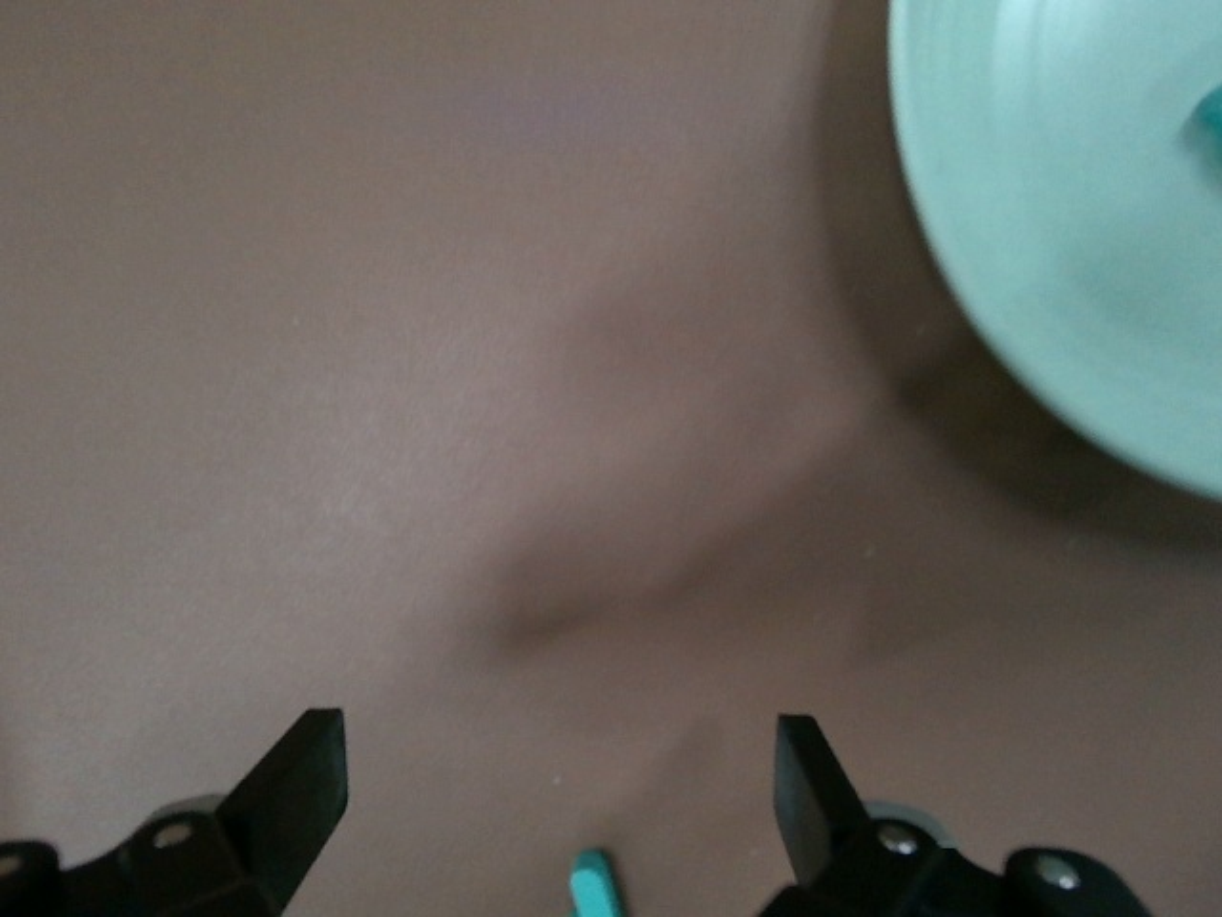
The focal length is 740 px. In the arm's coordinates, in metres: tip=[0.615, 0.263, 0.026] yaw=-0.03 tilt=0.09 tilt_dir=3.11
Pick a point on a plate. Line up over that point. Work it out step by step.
Plate: pixel (1058, 123)
Spot straight below the gripper: (583, 676)
Error right in the picture ≈ 0.109 m
Error up in the picture ≈ 0.131 m
Picture right, in the arm's axes = (cos(yaw), sin(yaw)) = (cos(-0.03), sin(-0.03)) = (1.000, -0.030)
Picture up, in the arm's axes = (-sin(yaw), cos(yaw)) = (0.030, 1.000)
Move = error right * picture right + error up * picture up = 0.109 * (1.000, -0.030) + 0.131 * (0.030, 1.000) = (0.113, 0.128) m
Target = tip + move = (0.615, 0.263) + (0.113, 0.128) = (0.728, 0.391) m
Distance to move = sqrt(0.113^2 + 0.128^2) = 0.171 m
Lined up already (within 0.02 m)? 0.171 >= 0.02, so no
